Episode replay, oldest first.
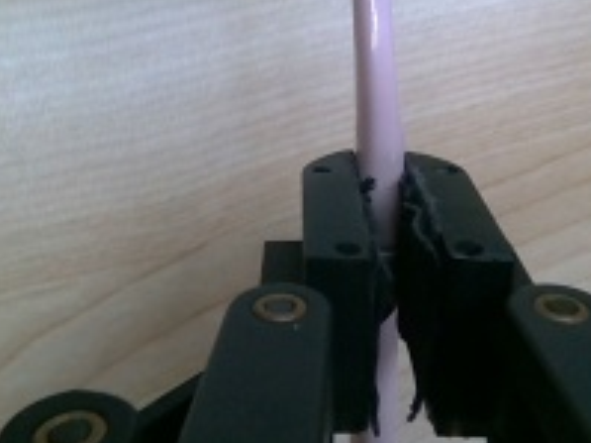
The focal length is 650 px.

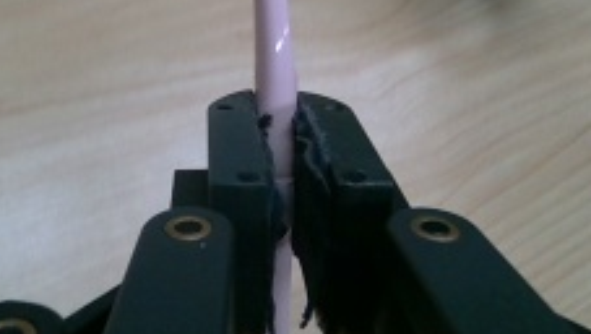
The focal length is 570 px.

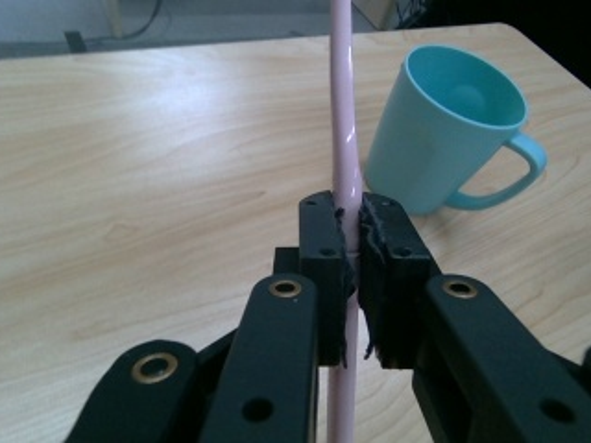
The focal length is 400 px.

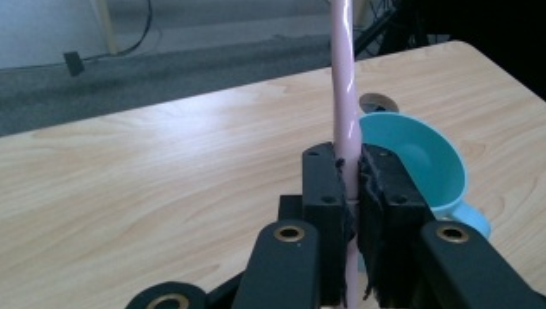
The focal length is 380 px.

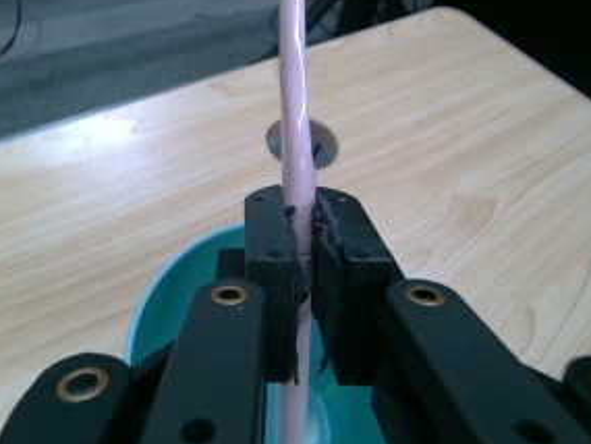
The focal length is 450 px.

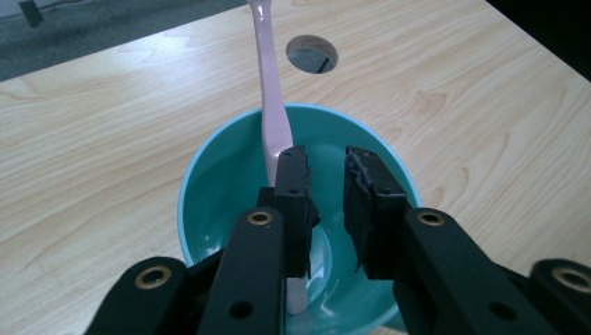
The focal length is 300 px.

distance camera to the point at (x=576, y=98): 0.318 m
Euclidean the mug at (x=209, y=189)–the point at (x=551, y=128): 0.334 m
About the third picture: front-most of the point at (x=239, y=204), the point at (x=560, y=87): The point at (x=239, y=204)
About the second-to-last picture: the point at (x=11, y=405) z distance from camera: 0.181 m
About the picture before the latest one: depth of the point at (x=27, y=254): 0.222 m
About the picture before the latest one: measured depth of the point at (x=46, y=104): 1.152 m
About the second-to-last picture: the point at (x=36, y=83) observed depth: 1.189 m
